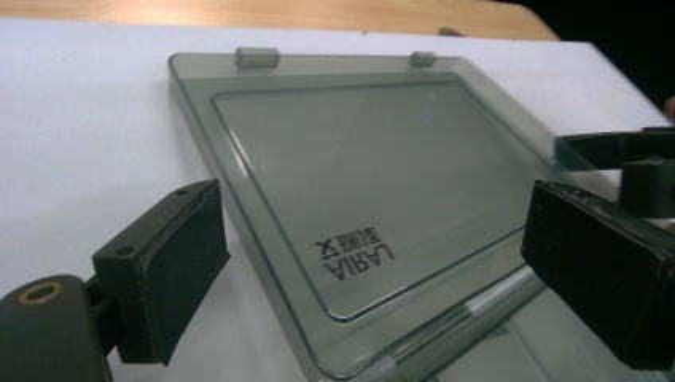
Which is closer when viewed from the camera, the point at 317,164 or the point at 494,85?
the point at 317,164

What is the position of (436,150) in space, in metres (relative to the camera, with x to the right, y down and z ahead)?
(0.058, -0.023, 0.196)

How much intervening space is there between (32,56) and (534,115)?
1.006 ft

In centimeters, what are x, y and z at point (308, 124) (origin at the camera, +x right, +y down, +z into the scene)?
(-1.3, -3.1, 16.6)

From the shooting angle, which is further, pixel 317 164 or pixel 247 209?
pixel 317 164

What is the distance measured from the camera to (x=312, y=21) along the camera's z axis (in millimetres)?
257

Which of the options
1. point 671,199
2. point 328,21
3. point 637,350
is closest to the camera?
point 637,350

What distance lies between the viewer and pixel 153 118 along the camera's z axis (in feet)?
0.442

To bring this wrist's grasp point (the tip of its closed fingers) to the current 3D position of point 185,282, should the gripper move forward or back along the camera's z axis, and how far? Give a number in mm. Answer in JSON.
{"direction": "back", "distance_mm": 43}

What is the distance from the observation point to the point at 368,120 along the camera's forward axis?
0.610ft

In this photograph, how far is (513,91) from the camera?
0.928ft

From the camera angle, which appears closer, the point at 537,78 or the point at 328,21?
the point at 328,21

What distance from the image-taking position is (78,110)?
12.4 centimetres

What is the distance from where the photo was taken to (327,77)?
0.192 m

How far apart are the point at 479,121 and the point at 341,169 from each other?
0.125 metres

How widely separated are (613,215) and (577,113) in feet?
0.963

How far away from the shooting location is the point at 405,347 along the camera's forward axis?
114mm

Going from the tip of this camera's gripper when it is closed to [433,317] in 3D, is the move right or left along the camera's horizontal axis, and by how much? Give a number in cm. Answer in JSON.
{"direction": "right", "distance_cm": 2.7}

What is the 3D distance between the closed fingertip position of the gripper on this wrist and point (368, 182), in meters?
0.051

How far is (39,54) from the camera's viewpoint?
13.0cm

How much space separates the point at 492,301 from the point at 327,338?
84 mm

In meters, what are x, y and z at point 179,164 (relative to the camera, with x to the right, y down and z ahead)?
(-0.059, -0.010, 0.129)

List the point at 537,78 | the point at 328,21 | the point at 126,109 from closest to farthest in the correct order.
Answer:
the point at 126,109 → the point at 328,21 → the point at 537,78

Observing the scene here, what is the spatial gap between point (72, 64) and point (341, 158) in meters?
0.115

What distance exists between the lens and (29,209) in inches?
4.02

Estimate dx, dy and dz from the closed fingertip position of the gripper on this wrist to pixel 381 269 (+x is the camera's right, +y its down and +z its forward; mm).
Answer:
(7, 24, 21)
